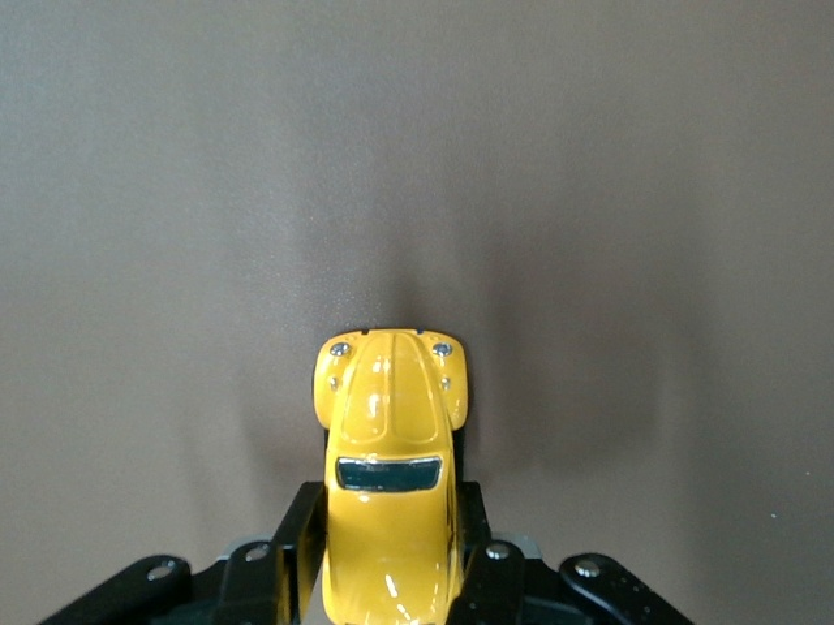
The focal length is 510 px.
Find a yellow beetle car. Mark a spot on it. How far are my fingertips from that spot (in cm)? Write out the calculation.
Where the fingertips would meet: at (389, 509), depth ≈ 16.4 cm
Yellow beetle car: at (388, 387), depth ≈ 14.3 cm
Forward = object depth - fingertip depth = 14.3 - 16.4 = -2.1 cm
Right of the fingertips ≈ 0.1 cm
Down from the fingertips ≈ -4.3 cm
Straight-line distance = sqrt(forward^2 + right^2 + down^2) = sqrt((-2.1)^2 + 0.1^2 + (-4.3)^2) = 4.8 cm
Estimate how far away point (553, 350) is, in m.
0.17
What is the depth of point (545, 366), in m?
0.17
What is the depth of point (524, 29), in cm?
15.8
